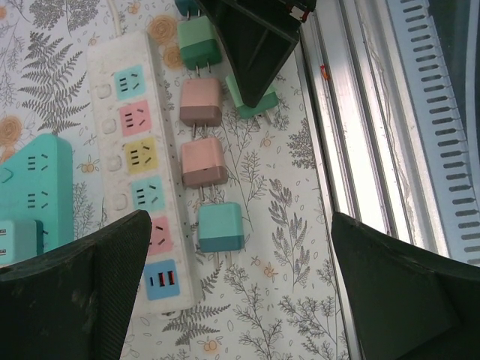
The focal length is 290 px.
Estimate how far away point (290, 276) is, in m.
0.289
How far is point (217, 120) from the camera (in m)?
0.310
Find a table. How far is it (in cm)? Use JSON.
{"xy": [300, 301], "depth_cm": 28.4}
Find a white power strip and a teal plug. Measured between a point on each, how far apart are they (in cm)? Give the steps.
White power strip: pixel (139, 166), depth ≈ 30.2 cm
Teal plug: pixel (219, 227), depth ≈ 28.2 cm
Difference across the image ≈ 10.3 cm
Depth difference = 30.2 - 28.2 = 2.0 cm
Distance = √(difference across the image² + depth difference²) = √(10.3² + 2.0²) = 10.5 cm
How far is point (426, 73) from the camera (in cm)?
29.0
